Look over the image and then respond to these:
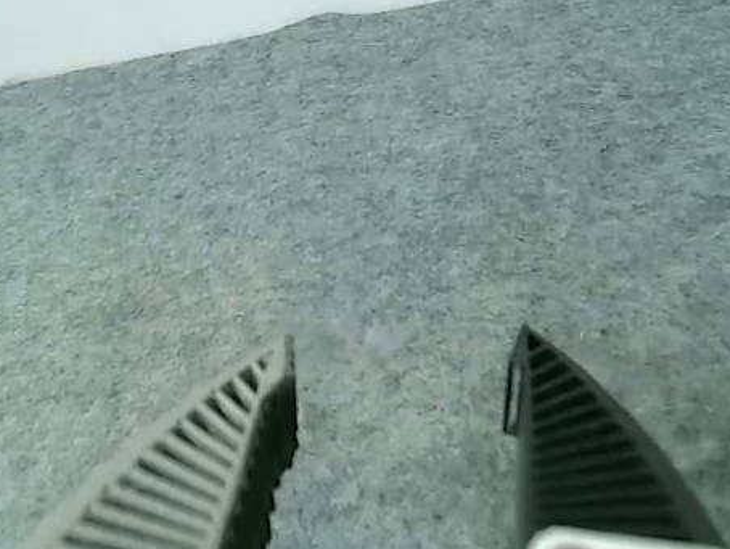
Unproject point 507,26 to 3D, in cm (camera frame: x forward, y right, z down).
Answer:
(34.6, 6.9, -12.0)

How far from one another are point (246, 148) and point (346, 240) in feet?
0.28

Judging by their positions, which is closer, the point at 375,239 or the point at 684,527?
the point at 684,527

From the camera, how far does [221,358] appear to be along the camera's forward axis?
25.8cm

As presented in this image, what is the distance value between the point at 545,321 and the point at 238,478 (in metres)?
0.16

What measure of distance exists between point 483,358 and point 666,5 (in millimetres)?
204

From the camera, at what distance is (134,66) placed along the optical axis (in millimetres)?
407

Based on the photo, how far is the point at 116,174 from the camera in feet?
1.13

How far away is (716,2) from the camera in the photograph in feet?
1.05

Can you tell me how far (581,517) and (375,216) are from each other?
0.673 feet

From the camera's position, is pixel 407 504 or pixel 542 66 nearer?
pixel 407 504

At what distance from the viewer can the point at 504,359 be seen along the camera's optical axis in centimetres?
23.0

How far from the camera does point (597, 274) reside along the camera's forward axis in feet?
0.80

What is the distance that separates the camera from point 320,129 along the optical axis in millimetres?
328

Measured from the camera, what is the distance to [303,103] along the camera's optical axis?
0.34 meters

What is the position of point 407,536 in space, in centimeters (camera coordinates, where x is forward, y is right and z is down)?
(20.3, 1.2, 7.1)

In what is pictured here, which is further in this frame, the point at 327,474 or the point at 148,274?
the point at 148,274
